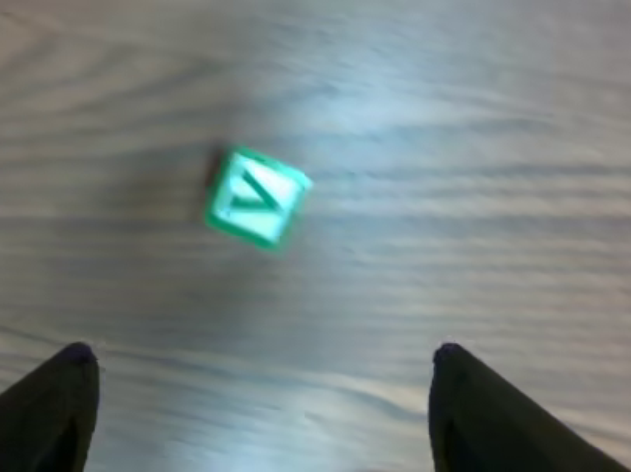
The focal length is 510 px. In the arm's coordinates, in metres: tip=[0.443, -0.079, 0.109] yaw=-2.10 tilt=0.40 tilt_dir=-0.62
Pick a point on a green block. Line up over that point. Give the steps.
Green block: pixel (258, 199)
Spot straight below the gripper: (243, 260)
Offset right in the image ≈ 0.004 m
Offset up in the image ≈ 0.027 m
Image right, in the arm's axes = (cos(yaw), sin(yaw)) = (cos(-2.10), sin(-2.10)) = (-0.505, -0.863)
Image up, in the arm's axes = (-sin(yaw), cos(yaw)) = (0.863, -0.505)
Move = offset right · image right + offset up · image up = 0.004 · (-0.505, -0.863) + 0.027 · (0.863, -0.505) = (0.021, -0.017) m
Target = tip + move = (0.443, -0.079) + (0.021, -0.017) = (0.464, -0.096) m
Length of the move = √(0.021² + (-0.017)²) = 0.027 m
Already lined up (within 0.02 m)? 0.027 ≥ 0.02, so no
